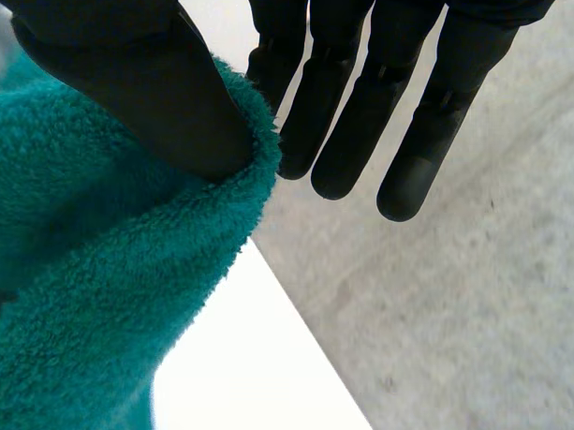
From the lens, the surface at (511, 360) is about 59.9 cm away.
Measured from the camera, the surface at (276, 394) is 49.9 cm away.
The z-distance from the camera to the surface at (508, 95) is 69.3 cm.
The range from the camera to the surface at (326, 276) is 77.8 cm.
The surface at (448, 181) sits 70.9 cm from the camera.
